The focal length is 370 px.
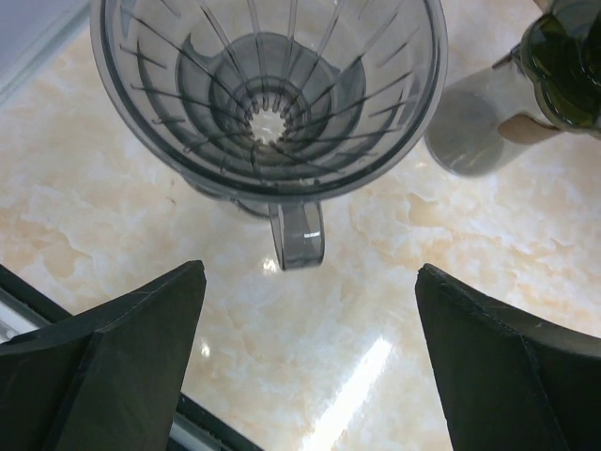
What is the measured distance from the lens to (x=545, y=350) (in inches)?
2.62

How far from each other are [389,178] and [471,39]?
168 millimetres

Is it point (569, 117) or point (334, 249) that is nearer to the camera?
point (569, 117)

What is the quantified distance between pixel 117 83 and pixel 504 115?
253 mm

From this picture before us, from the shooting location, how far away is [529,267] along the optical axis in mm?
346

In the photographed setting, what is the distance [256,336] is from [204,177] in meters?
0.226

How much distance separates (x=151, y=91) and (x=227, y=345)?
23.0cm

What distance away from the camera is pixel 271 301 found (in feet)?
1.003

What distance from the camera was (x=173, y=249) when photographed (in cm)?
29.7

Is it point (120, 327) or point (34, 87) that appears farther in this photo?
point (34, 87)

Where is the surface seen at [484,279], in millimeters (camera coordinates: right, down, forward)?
(166, 49, 338)

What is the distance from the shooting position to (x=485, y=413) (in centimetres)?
9.0

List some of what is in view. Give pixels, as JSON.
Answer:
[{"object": "clear ribbed dripper", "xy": [268, 104]}]

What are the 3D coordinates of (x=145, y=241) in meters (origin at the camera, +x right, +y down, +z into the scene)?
(-0.129, 0.013, 0.294)

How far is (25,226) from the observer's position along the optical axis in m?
0.281

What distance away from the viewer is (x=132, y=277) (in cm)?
29.0

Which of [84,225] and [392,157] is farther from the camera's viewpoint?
[84,225]

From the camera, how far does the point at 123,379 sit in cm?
8.7
